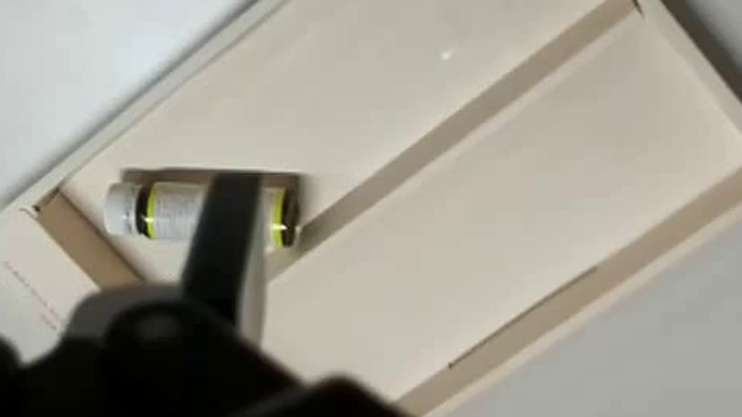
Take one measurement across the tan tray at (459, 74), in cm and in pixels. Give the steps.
True size ≈ 18.6 cm
Edges: (235, 21), (508, 369)
Apparent size = √((508 − 235)² + (369 − 21)²) = 442 px
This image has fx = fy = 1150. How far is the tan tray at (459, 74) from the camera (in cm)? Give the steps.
Depth = focal length × true size / apparent size = 1150 × 18.6 / 442 = 48.4 cm
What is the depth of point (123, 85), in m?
0.482
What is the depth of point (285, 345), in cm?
51.0
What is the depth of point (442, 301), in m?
0.496
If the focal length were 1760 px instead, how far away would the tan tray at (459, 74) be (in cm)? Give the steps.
Depth = focal length × true size / apparent size = 1760 × 18.6 / 442 = 74.1 cm
